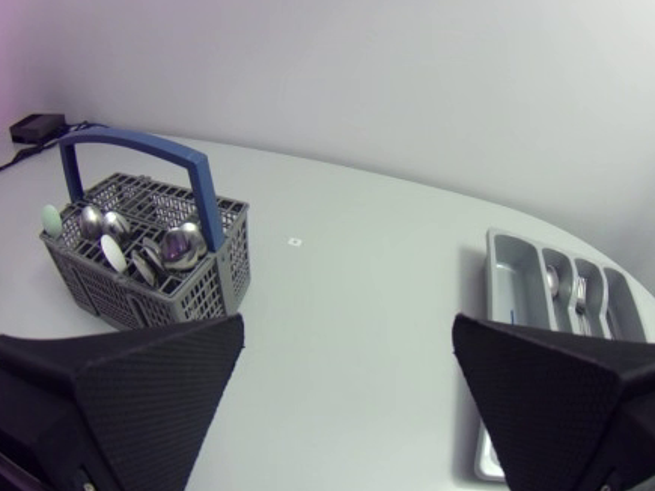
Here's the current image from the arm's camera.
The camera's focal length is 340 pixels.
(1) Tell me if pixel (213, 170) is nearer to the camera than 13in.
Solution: nope
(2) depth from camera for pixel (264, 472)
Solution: 10.1in
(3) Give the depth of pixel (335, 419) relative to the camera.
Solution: 12.0in
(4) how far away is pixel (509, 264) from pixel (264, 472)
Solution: 17.9in
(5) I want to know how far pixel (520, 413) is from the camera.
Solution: 2.4in
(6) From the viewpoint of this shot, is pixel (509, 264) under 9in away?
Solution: nope
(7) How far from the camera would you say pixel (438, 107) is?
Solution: 23.1in
